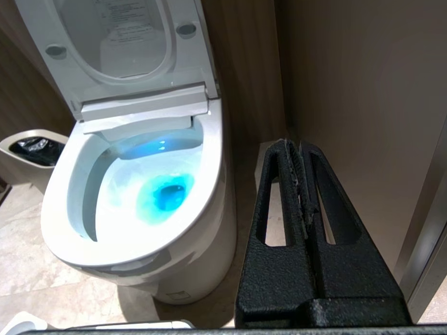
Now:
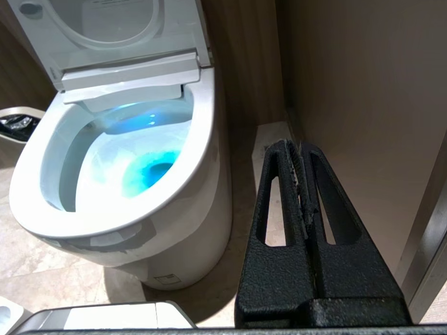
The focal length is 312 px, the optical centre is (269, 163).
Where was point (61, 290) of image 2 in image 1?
[77, 304]
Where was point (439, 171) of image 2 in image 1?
[410, 236]
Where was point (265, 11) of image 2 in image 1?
[267, 40]
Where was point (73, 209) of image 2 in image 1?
[94, 235]
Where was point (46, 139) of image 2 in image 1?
[69, 170]
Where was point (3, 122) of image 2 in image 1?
[22, 144]
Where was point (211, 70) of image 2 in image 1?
[218, 101]
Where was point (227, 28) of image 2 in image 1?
[231, 55]
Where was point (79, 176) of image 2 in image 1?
[98, 201]
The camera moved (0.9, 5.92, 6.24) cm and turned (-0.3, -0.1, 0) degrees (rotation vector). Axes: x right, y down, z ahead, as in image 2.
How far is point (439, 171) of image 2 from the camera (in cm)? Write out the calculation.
In image 1: (410, 236)
Lens distortion: small
Corrected for the turn = (410, 236) rotated by (0.3, 0.1, 0) degrees = (410, 234)
Parallax in y = 234 - 171 = 63 px
Pixels from centre = 234 - 163 = 71 px
Depth = (focal length * move down - pixels from centre * move ahead) / parallax = (312 * 5.92 - 71 * 6.24) / 63 = (1847.04 - 443.04) / 63 = 1404 / 63 = 22.3 cm
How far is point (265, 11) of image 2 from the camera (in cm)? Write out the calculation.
In image 1: (267, 40)
Lens distortion: small
Corrected for the turn = (267, 40) rotated by (0.3, 0.1, 0) degrees = (268, 38)
Parallax in y = 38 - 11 = 27 px
Pixels from centre = 38 - 163 = -125 px
Depth = (focal length * move down - pixels from centre * move ahead) / parallax = (312 * 5.92 - (-125) * 6.24) / 27 = (1847.04 - (-780)) / 27 = 2627.04 / 27 = 97.3 cm
